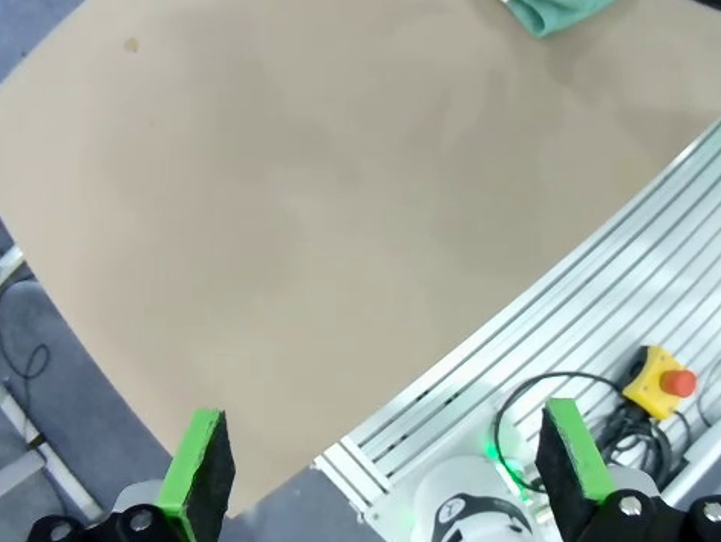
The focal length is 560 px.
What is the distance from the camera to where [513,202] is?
577mm

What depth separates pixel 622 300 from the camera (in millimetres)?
719

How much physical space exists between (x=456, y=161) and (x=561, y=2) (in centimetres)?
21.9

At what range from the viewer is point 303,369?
1.921 feet

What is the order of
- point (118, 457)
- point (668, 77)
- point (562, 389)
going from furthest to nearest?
point (118, 457) > point (562, 389) > point (668, 77)

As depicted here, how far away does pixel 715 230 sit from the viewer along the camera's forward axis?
28.09 inches

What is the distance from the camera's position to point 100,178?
0.578 metres

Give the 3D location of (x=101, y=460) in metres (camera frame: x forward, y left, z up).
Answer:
(1.484, 0.781, -0.566)

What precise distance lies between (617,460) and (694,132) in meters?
0.472

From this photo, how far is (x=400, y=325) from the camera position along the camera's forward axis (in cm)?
58.3

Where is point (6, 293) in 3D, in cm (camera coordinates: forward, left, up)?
(146.6, 108.5, -6.9)

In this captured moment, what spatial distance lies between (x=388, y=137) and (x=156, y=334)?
330 mm

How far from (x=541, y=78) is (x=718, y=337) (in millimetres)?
493

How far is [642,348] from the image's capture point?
72.2 cm

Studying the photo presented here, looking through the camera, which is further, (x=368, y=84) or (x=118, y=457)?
(x=118, y=457)

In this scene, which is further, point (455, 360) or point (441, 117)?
point (455, 360)

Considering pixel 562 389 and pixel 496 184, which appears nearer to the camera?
pixel 496 184

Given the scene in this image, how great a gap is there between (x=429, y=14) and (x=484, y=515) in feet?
1.838

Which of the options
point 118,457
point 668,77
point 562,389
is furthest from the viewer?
point 118,457

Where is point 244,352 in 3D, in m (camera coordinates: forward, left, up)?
(0.585, 0.125, -0.088)

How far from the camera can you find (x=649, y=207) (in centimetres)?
71.2

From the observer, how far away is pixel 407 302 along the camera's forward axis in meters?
0.582

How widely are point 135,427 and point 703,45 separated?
1600 millimetres
